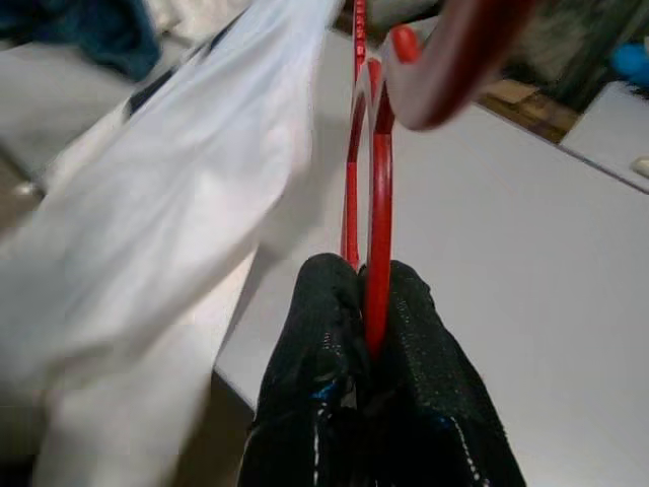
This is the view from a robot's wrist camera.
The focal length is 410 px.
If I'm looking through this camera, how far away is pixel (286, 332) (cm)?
Around 6.8 cm
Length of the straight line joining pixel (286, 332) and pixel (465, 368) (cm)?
Around 2.9 cm
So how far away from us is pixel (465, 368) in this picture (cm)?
Around 6.3 cm
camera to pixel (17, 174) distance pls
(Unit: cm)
Around 36.5 cm
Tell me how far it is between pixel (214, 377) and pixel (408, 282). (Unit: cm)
Around 23.1 cm
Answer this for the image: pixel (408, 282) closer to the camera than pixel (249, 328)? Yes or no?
Yes
